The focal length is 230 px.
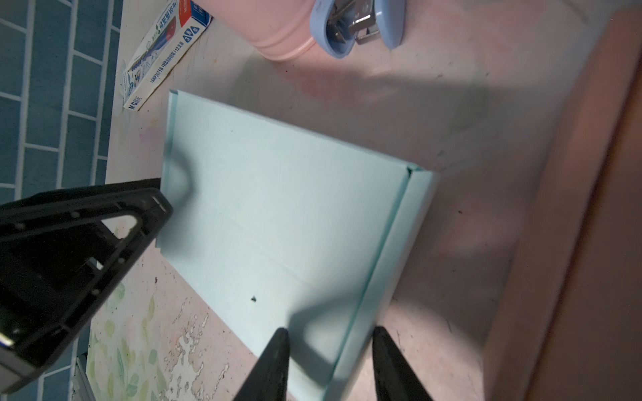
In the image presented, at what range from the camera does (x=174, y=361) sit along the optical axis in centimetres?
24.8

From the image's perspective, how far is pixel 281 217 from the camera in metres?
0.10

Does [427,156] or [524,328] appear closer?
[524,328]

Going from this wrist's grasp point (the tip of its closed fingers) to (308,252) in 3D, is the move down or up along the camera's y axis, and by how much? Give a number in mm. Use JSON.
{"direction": "up", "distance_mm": 34}

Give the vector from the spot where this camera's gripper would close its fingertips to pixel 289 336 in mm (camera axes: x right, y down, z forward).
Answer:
(-15, 1, 3)

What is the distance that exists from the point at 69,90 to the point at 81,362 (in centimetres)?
49.5

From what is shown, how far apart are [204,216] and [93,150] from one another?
0.48m

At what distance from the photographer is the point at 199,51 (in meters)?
0.23

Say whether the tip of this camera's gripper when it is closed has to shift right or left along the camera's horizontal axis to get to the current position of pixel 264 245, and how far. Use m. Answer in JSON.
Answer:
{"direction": "left", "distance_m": 0.028}

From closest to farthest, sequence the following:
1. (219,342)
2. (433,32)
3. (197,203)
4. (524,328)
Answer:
(524,328)
(433,32)
(197,203)
(219,342)

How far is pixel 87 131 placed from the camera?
16.23 inches

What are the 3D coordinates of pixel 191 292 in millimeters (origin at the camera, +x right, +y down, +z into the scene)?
(-138, 79, 231)

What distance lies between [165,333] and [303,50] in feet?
1.02

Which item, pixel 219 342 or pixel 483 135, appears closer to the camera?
pixel 483 135

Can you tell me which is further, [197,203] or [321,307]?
[197,203]

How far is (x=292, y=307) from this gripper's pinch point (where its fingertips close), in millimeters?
18

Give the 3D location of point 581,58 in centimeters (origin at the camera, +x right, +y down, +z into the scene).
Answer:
(9.5, -5.3, 8.4)

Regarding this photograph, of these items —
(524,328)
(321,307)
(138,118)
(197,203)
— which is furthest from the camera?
(138,118)

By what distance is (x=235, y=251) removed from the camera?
0.385 ft

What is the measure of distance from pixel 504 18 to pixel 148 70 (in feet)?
1.11

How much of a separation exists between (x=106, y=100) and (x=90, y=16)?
0.399 feet

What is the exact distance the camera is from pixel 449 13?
108 millimetres

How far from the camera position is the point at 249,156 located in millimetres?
109

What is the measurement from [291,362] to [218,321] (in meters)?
0.14

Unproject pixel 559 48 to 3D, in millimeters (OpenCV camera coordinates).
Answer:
(90, -59, 88)

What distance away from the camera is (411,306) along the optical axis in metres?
0.11

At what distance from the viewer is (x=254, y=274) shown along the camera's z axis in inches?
4.32
